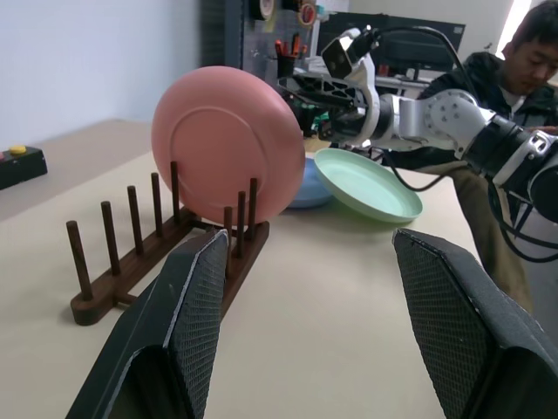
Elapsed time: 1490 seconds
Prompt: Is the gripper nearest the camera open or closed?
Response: Open

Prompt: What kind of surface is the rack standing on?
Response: It is standing on a pale, cream-coloured tabletop.

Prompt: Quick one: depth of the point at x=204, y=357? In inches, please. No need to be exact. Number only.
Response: 3

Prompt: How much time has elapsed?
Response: 1490 seconds have elapsed.

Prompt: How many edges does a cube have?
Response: Twelve edges

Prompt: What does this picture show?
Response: A robot gripper faces a wooden rack holding a pink plate, with another robot arm, a green plate, a blue dish and a seated person behind it.

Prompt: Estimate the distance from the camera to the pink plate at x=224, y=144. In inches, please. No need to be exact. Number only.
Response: 15

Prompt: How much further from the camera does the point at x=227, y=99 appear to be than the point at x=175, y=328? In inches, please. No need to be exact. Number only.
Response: 11

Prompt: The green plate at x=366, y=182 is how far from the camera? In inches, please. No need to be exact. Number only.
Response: 25

